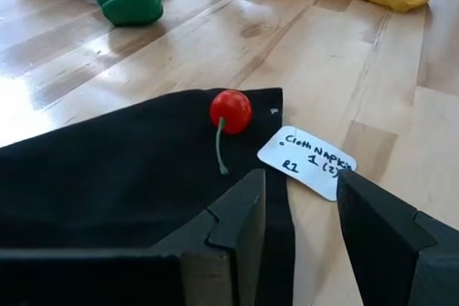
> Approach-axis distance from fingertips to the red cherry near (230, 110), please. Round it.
8 centimetres
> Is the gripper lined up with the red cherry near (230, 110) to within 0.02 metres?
nope
